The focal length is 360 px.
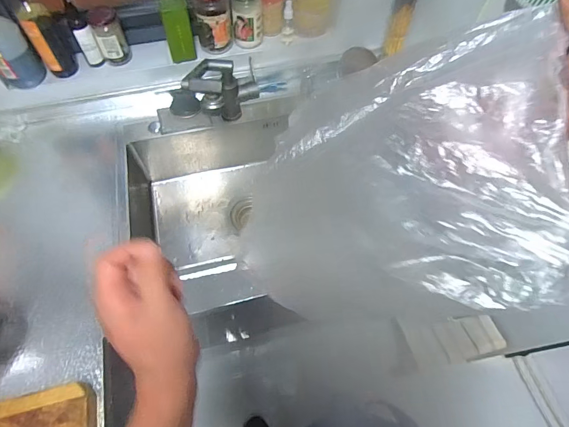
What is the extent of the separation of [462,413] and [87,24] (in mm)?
1822

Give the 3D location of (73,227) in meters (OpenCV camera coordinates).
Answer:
(-0.606, 0.036, 0.996)

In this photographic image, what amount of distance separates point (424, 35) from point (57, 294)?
102.4 centimetres

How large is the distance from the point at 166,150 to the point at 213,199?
0.619ft

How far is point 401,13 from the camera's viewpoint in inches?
33.07

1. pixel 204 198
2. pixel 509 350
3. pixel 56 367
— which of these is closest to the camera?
pixel 56 367

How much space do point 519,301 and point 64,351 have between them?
0.716 metres

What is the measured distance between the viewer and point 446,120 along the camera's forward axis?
266 millimetres

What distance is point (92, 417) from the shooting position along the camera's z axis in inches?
23.34

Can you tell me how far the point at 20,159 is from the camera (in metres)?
0.858

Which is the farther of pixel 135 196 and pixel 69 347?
pixel 135 196

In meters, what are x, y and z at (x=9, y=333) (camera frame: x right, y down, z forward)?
(-0.522, 0.225, 0.664)

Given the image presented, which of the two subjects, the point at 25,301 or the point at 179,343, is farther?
the point at 25,301

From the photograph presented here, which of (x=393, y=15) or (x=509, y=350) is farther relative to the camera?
(x=509, y=350)

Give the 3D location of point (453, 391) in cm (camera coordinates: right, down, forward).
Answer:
(67.9, 71.3, 151.9)

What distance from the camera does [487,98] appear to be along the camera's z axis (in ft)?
0.850

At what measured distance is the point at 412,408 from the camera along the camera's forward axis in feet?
5.214

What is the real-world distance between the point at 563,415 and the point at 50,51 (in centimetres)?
194.8

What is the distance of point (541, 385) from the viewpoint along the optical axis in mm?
1404

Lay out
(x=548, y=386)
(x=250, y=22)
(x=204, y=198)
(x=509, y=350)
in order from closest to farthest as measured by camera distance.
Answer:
(x=250, y=22), (x=204, y=198), (x=509, y=350), (x=548, y=386)

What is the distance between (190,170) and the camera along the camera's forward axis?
0.994 metres

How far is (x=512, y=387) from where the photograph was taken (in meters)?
1.437

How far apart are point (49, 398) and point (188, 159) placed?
60.9cm
